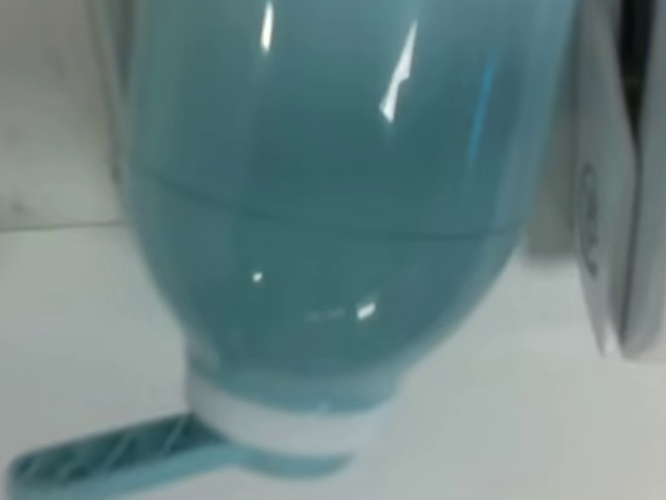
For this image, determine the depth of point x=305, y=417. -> 6.6 in
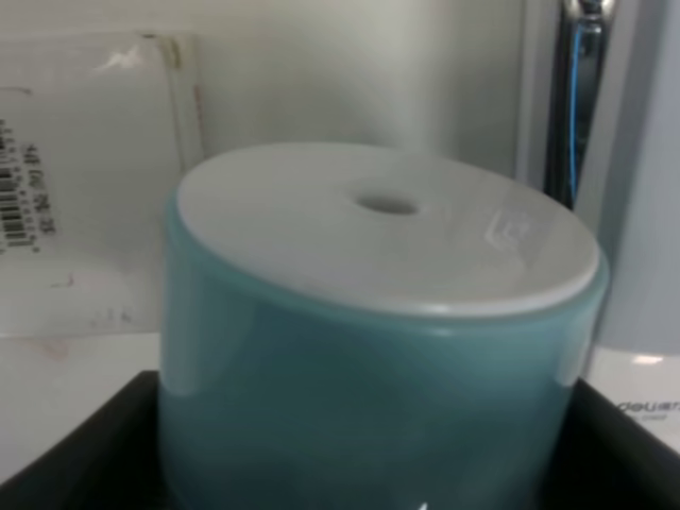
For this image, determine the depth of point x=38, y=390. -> 8.6 in
